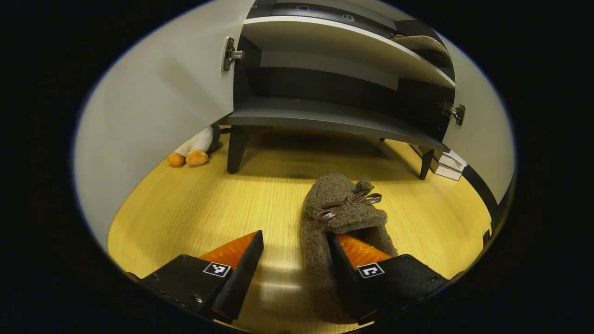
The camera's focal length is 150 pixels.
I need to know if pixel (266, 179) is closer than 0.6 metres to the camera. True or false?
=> true
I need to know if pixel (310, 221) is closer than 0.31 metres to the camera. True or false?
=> true
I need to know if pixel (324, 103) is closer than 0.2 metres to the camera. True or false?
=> false
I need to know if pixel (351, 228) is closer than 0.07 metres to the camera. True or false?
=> false
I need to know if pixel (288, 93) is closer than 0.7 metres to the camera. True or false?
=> true
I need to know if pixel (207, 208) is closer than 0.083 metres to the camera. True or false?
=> false
